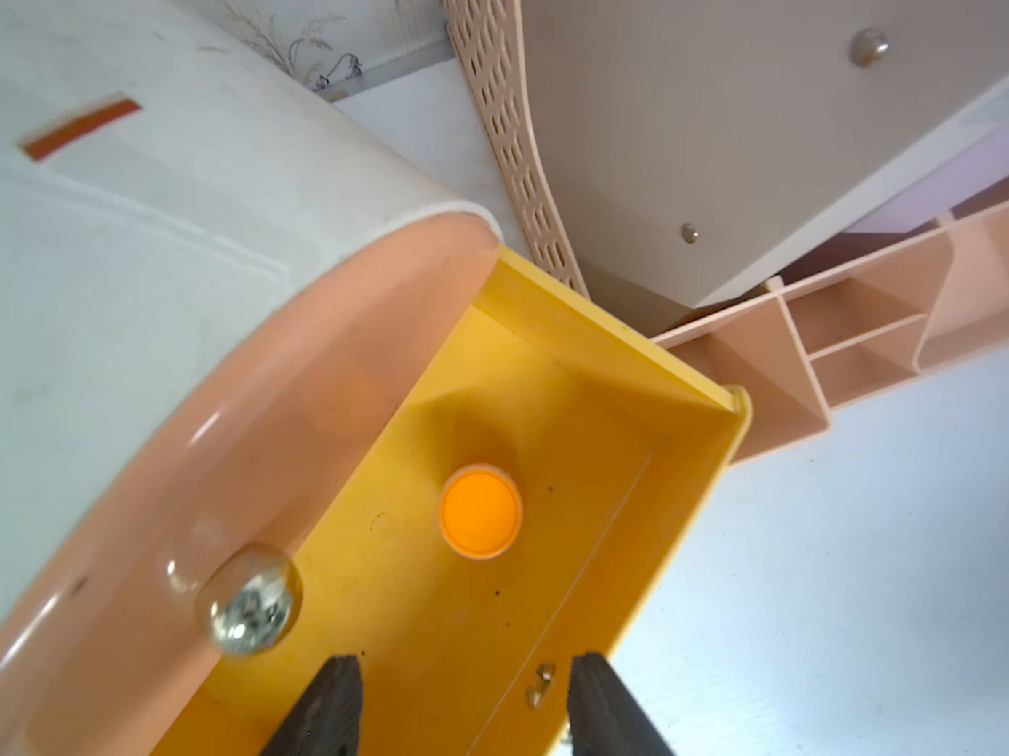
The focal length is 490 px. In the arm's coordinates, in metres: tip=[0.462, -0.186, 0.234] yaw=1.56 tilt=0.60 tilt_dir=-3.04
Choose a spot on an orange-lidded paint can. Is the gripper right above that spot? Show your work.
Orange-lidded paint can: pixel (480, 512)
Going straight down, the gripper lands at: (489, 559)
Error right in the image ≈ -0.002 m
Error up in the image ≈ 0.022 m
Image right, in the arm's axes = (cos(yaw), sin(yaw)) = (cos(1.56), sin(1.56)) = (0.011, 1.000)
Image up, in the arm's axes = (-sin(yaw), cos(yaw)) = (-1.000, 0.011)
Move = error right * image right + error up * image up = -0.002 * (0.011, 1.000) + 0.022 * (-1.000, 0.011) = (-0.022, -0.002) m
Goal = tip + move = (0.462, -0.186) + (-0.022, -0.002) = (0.440, -0.188) m
Length of the move = sqrt((-0.022)^2 + (-0.002)^2) = 0.022 m
Lined up (within 0.02 m)? 0.022 >= 0.02, so no
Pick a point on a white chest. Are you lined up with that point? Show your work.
White chest: pixel (4, 272)
Going straight down, the gripper lands at: (489, 559)
Error right in the image ≈ -0.079 m
Error up in the image ≈ 0.069 m
Image right, in the arm's axes = (cos(yaw), sin(yaw)) = (cos(1.56), sin(1.56)) = (0.011, 1.000)
Image up, in the arm's axes = (-sin(yaw), cos(yaw)) = (-1.000, 0.011)
Move = error right * image right + error up * image up = -0.079 * (0.011, 1.000) + 0.069 * (-1.000, 0.011) = (-0.070, -0.078) m
Goal = tip + move = (0.462, -0.186) + (-0.070, -0.078) = (0.392, -0.264) m
Length of the move = sqrt((-0.070)^2 + (-0.078)^2) = 0.105 m
Lined up (within 0.02 m)? 0.105 >= 0.02, so no
